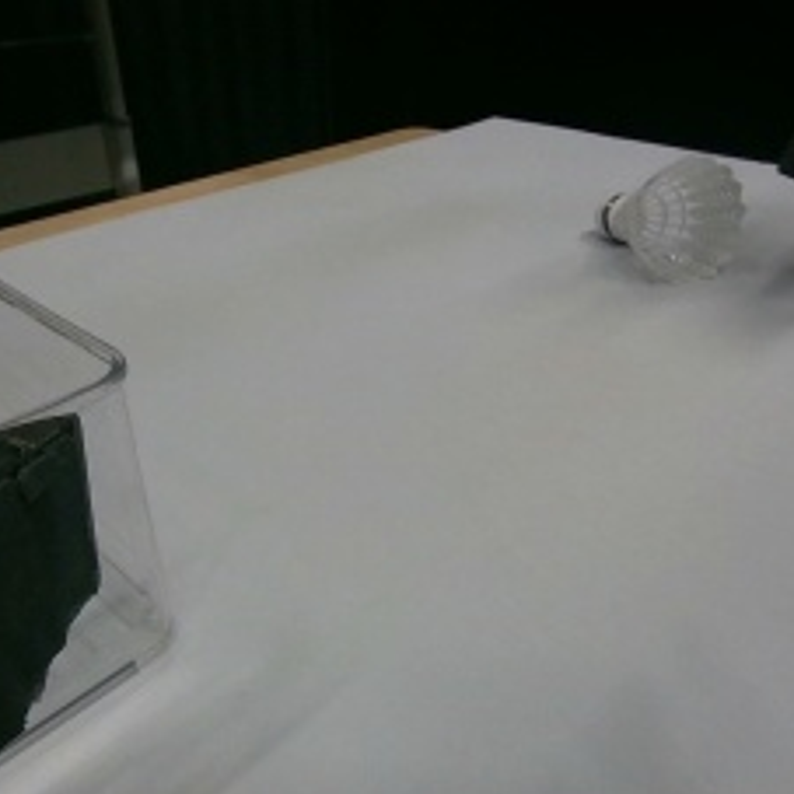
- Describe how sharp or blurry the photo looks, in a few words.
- Somewhat soft and blurry
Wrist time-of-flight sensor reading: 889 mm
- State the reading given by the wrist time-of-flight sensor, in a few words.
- 889 mm
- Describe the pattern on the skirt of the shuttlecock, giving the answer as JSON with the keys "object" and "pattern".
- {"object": "shuttlecock skirt", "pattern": "ribbed grid"}
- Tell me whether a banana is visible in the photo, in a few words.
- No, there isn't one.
- At what distance from the camera does the shuttlecock at (680, 215) appear? No need to be exact. Say it as you would aloud.
- Three hundred ninety-five millimetres.
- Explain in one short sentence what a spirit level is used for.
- A spirit level is used to check whether a surface is horizontal or vertical.
- What width must the gripper clear to close on the shuttlecock at (680, 215)? No need to be exact. Say it as you would aloud.
- Sixty-one millimetres.
